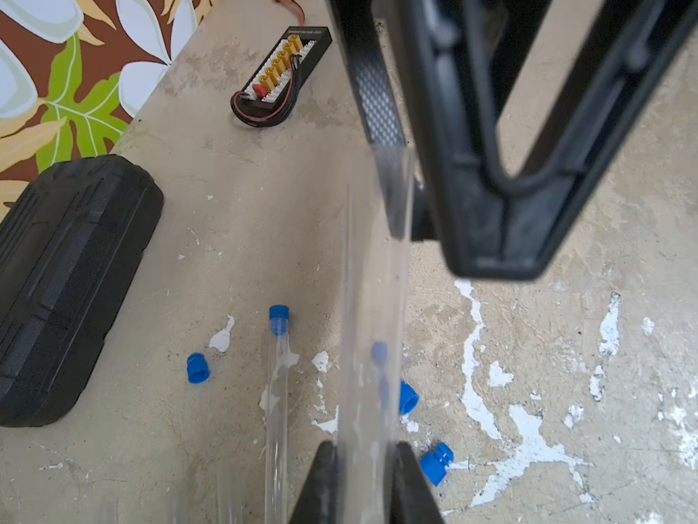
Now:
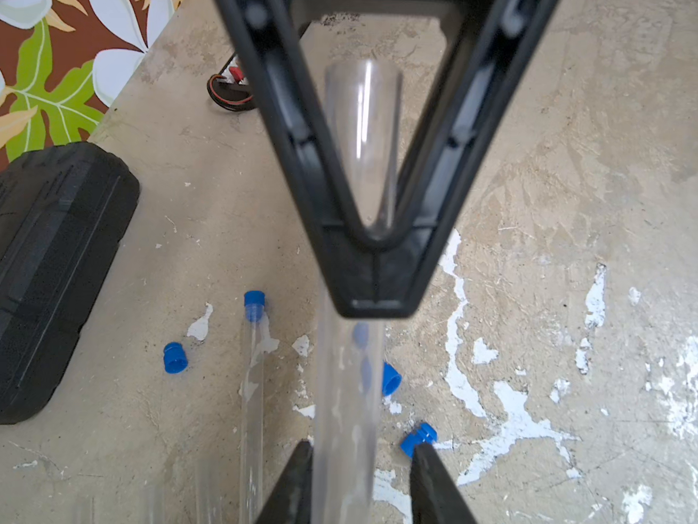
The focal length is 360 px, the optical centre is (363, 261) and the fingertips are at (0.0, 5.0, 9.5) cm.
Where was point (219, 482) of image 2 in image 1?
[240, 492]
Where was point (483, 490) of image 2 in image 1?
[498, 511]
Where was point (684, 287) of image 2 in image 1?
[697, 320]
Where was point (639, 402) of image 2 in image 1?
[651, 431]
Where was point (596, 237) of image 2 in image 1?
[611, 266]
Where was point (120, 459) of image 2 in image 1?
[143, 465]
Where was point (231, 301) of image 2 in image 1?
[252, 314]
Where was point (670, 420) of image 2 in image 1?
[682, 450]
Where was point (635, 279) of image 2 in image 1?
[649, 310]
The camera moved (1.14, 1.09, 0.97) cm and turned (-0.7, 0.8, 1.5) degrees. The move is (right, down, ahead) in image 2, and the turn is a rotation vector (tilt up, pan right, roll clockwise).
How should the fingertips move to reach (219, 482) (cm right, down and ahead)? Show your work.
Same point in image 1: (240, 492)
Lens distortion: small
Without the rotation = (240, 492) rotated by (0.7, -0.8, -1.5) degrees = (241, 490)
Parallax in x = 241 − 219 = 22 px
Pixels from centre = 241 − 363 = -122 px
Depth = (focal length × move right − pixels from centre × move ahead) / parallax = (360 × 1.14 − (-122) × 0.97) / 22 = (410.4 − (-118.34)) / 22 = 528.74 / 22 = 24.0 cm
Right of the camera ≈ -9.6 cm
Down from the camera ≈ 13.9 cm
Offset = (right, down, depth) − fingertips = (-9.6, 13.9, 24.0) − (0.0, 5.0, 9.5) = (-9.6, 8.9, 14.5) cm
Would the fingertips close on that exact spot? no
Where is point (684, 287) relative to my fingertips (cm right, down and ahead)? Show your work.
Same point in image 1: (697, 320)
Lens distortion: small, but non-square pixels can throw off triangulation
Depth ≈ 21.5 cm
Right of the camera = (x − centre x) × depth / focal length = (684 − 363) × 21.5 / 360 = 19.2 cm
Down from the camera = (y − centre y) × depth / focal length = (287 − 261) × 21.5 / 360 = 1.6 cm
Offset = (right, down, depth) − fingertips = (19.2, 1.6, 21.5) − (0.0, 5.0, 9.5) = (19.2, -3.4, 12.0) cm
Would the fingertips close on that exact spot? no
